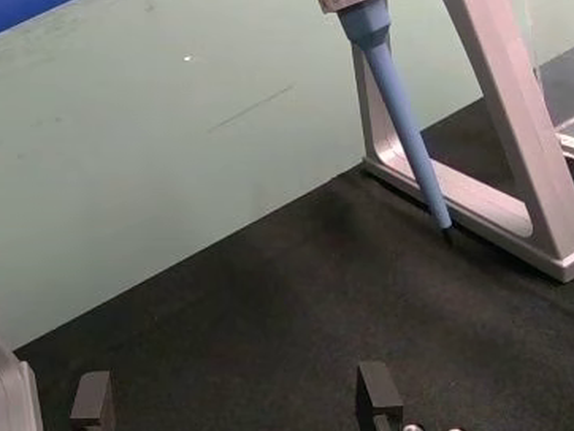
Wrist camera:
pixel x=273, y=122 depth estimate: 761 millimeters.
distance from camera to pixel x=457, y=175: 374 millimeters.
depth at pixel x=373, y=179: 425 millimeters.
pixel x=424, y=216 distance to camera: 380 millimeters.
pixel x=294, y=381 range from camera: 314 millimeters.
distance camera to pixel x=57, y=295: 731 millimeters.
